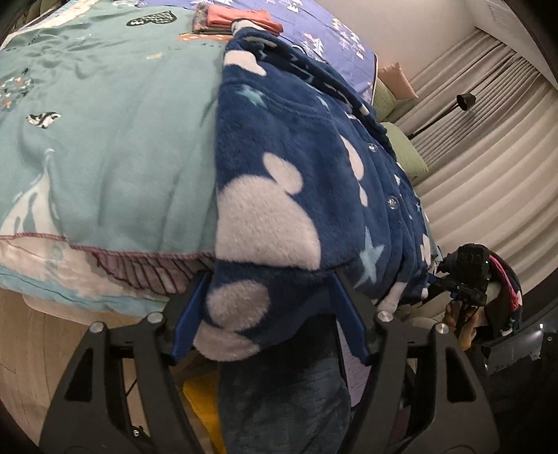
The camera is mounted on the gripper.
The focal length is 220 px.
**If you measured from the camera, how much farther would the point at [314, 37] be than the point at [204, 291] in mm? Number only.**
784

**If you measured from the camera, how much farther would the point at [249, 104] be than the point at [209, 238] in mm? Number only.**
24

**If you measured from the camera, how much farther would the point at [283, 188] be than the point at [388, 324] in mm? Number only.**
48

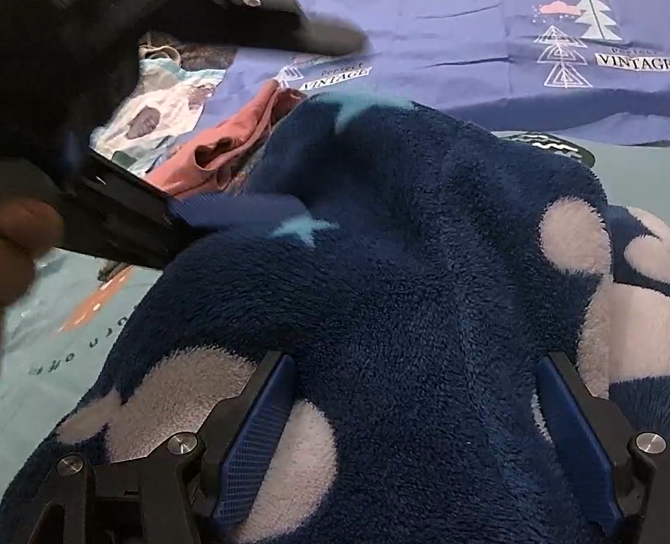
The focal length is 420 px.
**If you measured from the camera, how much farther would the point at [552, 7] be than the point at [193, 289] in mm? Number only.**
522

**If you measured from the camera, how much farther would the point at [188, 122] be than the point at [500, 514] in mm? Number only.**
897

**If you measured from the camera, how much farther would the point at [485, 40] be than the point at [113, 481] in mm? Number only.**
594

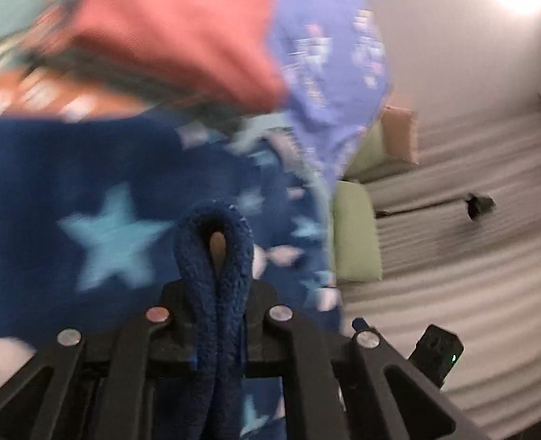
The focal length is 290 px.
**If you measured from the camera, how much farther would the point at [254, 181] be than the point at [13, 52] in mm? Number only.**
137

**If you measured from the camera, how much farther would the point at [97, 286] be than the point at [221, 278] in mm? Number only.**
24

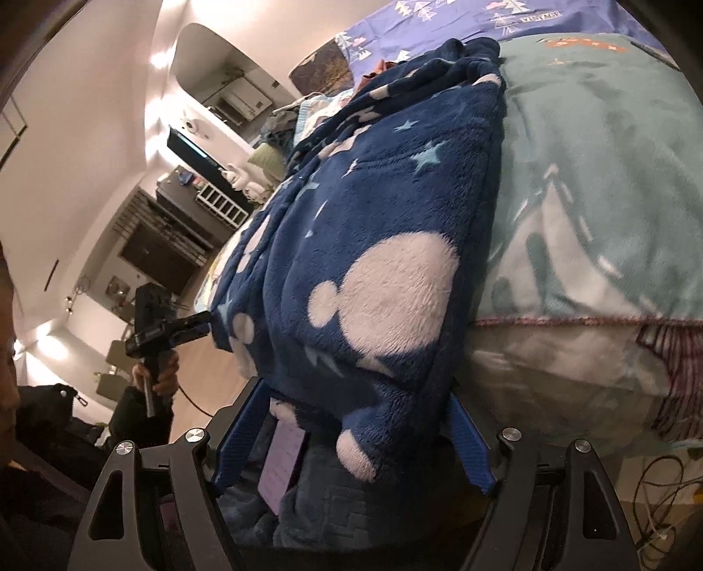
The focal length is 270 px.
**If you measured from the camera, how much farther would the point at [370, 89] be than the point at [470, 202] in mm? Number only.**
208

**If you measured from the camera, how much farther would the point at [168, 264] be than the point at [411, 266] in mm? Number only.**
4291

